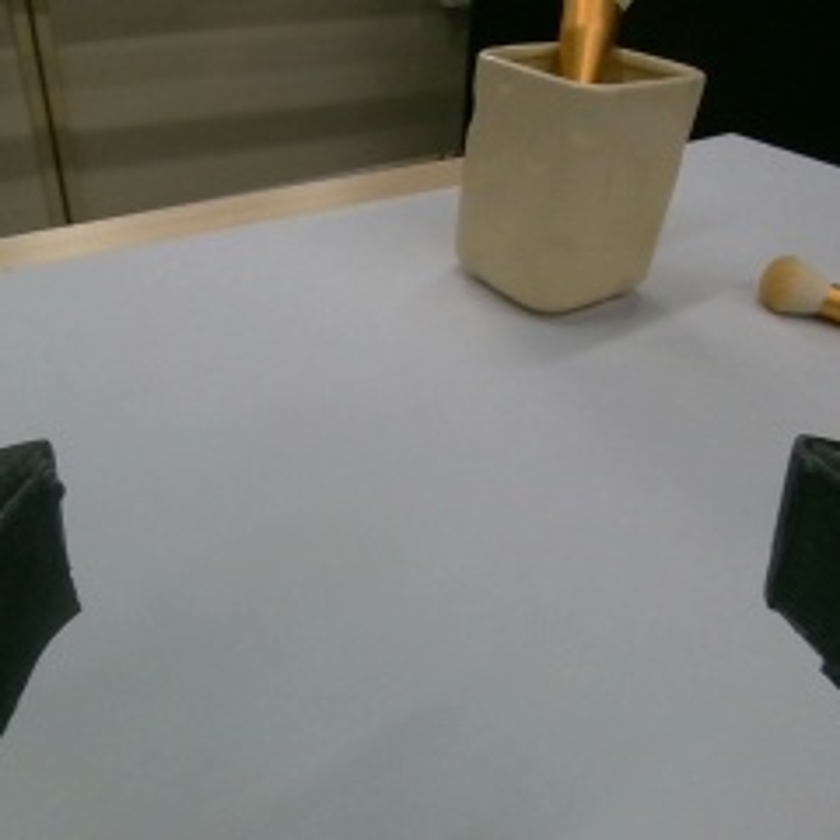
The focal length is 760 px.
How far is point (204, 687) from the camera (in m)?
0.202
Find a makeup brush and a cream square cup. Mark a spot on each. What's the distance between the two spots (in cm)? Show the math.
Makeup brush: pixel (799, 292), depth ≈ 37.5 cm
Cream square cup: pixel (572, 148), depth ≈ 31.9 cm
Gap in the image plane ≈ 14.0 cm
Depth gap = 37.5 - 31.9 = 5.6 cm
Total distance = √(gap in the image plane² + depth gap²) = √(14.0² + 5.6²) = 15.1 cm
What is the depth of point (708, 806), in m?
0.181
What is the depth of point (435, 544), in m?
0.247
